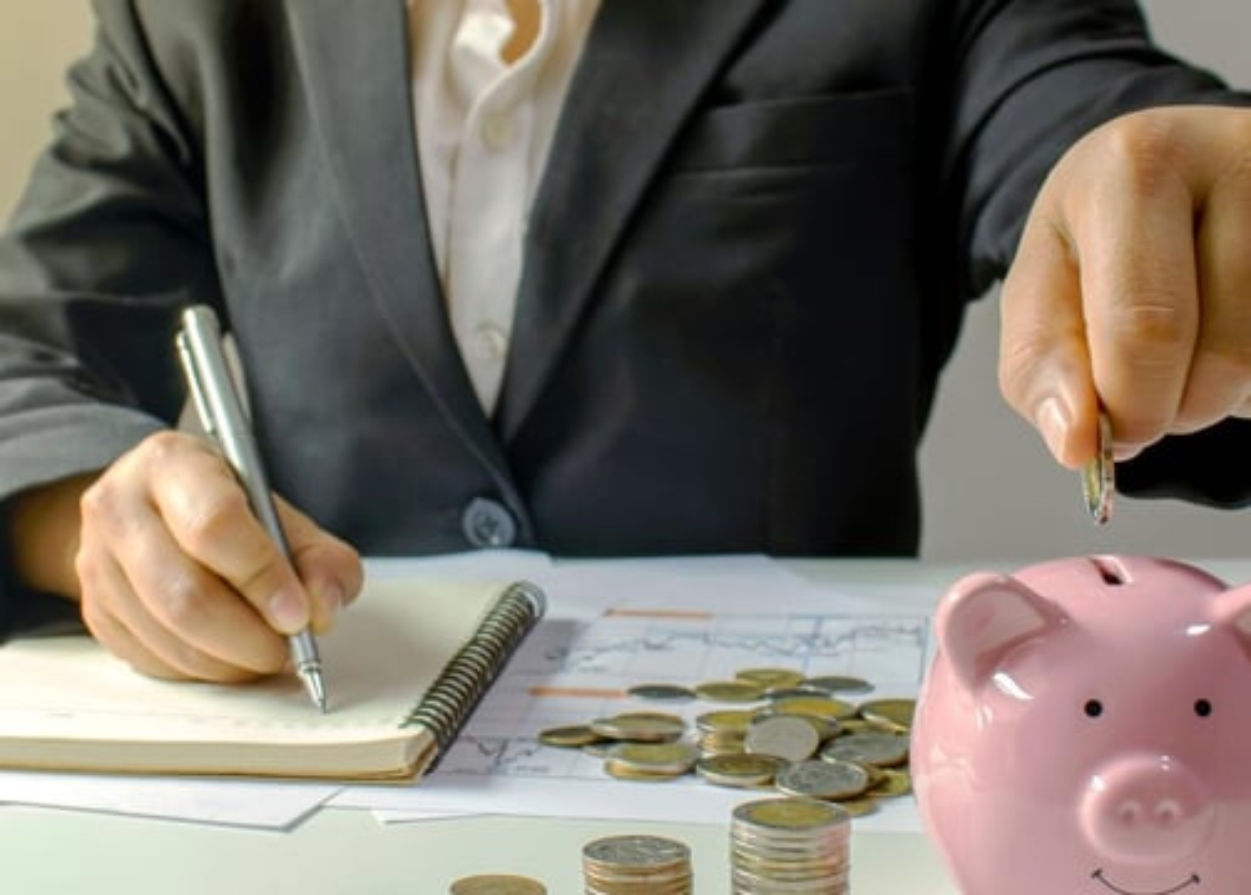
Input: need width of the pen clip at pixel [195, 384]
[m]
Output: 0.005 metres
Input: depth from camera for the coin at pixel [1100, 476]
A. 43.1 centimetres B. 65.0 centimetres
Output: B
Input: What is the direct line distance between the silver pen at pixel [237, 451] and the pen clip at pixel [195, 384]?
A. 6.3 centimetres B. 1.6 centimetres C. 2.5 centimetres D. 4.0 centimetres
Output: D
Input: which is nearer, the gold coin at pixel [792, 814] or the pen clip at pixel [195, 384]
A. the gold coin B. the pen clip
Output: A
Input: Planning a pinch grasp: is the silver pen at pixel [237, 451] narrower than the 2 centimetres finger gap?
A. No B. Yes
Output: B
